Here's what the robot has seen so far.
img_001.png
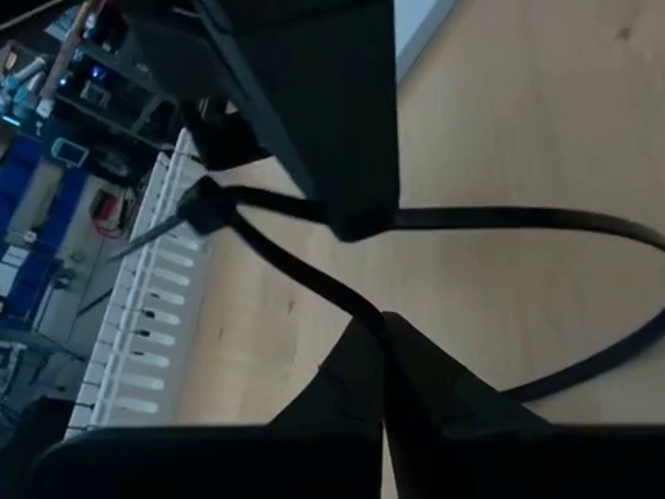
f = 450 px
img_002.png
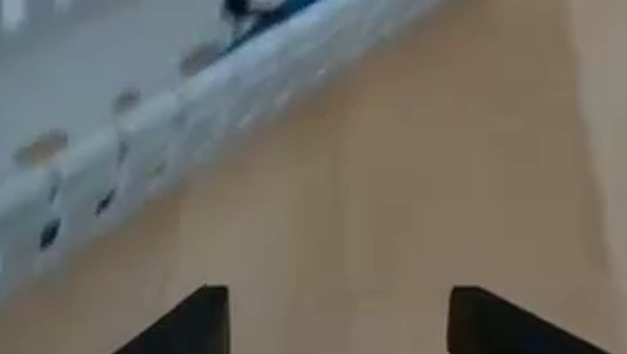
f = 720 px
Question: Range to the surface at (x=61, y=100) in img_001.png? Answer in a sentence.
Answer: The surface at (x=61, y=100) in img_001.png sits about 3.17 metres away.

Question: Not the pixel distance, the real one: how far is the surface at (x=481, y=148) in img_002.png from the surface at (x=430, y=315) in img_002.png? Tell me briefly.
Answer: Somewhere around 0.06 metres.

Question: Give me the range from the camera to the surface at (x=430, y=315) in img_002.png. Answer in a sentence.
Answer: It's about 0.18 metres away.

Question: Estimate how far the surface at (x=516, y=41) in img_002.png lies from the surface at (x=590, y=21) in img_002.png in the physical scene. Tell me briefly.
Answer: Estimated: 0.04 metres.

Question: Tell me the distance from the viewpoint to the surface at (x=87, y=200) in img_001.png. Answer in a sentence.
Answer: It's roughly 3.61 metres from the lens.

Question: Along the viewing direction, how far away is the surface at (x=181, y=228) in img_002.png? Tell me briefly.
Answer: Maybe 0.17 metres.

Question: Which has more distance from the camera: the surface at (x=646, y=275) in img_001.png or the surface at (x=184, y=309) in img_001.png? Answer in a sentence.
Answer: The surface at (x=184, y=309) in img_001.png lies farther out.

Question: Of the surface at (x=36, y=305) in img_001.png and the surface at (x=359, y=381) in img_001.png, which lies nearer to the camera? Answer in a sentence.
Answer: It looks like the surface at (x=359, y=381) in img_001.png is nearer.

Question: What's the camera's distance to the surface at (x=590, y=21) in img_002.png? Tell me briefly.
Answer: Somewhere near 0.27 metres.

